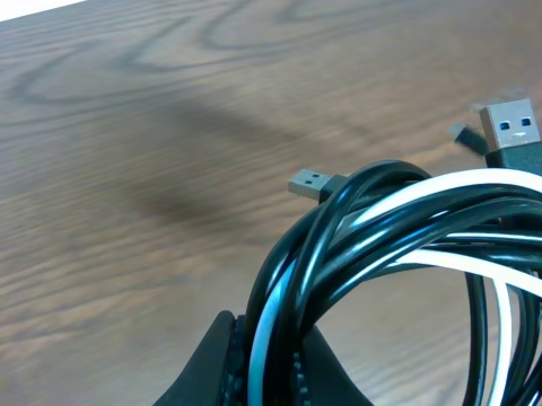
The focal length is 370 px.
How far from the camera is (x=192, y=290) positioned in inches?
12.80

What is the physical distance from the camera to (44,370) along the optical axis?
11.39 inches

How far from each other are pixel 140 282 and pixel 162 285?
0.063ft

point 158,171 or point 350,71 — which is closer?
point 158,171

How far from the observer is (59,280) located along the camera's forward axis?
31.4cm

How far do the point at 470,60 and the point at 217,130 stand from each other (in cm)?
33.3

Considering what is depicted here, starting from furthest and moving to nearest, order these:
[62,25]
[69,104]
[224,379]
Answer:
[62,25] → [69,104] → [224,379]

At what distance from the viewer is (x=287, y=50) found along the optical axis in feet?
1.412

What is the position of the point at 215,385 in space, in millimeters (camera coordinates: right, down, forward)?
(-9, 30, 61)

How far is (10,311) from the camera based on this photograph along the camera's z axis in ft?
0.987

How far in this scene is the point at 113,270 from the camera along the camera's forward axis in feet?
1.057

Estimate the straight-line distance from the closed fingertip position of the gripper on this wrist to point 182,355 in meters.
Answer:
0.242

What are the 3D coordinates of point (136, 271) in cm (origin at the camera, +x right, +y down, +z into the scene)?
(-12.0, 6.1, 32.5)

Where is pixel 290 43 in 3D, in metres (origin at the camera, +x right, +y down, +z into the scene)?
(0.023, -0.189, 0.434)

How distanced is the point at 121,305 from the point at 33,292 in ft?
0.247

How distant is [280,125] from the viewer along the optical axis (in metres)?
0.394

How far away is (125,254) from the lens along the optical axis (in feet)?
1.077

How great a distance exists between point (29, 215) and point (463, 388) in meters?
0.420

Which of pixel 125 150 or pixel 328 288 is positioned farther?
pixel 125 150

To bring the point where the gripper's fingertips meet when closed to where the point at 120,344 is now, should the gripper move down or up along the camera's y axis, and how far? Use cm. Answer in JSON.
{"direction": "down", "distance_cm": 8.5}

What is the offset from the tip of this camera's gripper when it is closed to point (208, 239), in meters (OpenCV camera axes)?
(-0.056, 0.000, 0.247)

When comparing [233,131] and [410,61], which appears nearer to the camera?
[233,131]

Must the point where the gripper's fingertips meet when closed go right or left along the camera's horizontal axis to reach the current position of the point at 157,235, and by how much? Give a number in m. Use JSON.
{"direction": "left", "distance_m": 0.103}

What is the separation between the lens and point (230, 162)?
372mm

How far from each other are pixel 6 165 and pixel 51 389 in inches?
8.20

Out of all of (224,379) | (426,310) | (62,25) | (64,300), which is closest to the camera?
(224,379)

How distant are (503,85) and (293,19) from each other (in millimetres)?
272
